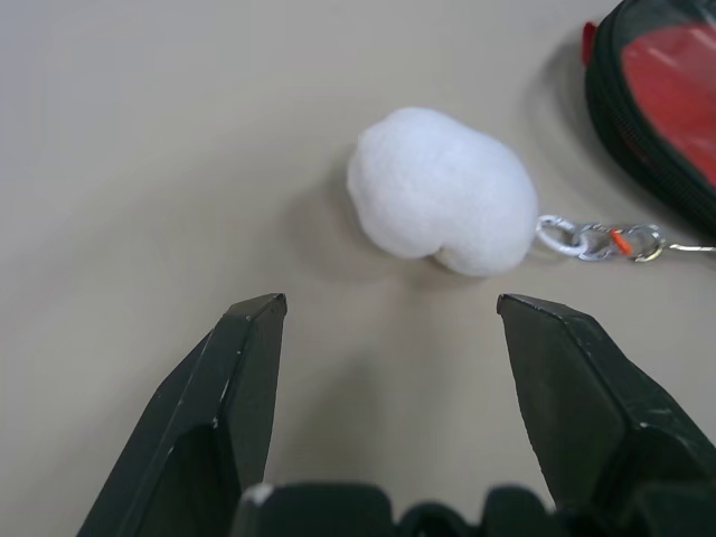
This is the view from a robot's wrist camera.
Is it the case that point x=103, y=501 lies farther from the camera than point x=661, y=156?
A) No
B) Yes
A) No

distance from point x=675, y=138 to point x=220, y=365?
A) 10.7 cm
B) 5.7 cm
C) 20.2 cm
C) 20.2 cm

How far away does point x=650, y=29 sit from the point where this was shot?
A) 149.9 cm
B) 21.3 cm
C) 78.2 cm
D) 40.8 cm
B) 21.3 cm

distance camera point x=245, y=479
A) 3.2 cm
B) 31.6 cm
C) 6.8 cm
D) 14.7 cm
C) 6.8 cm

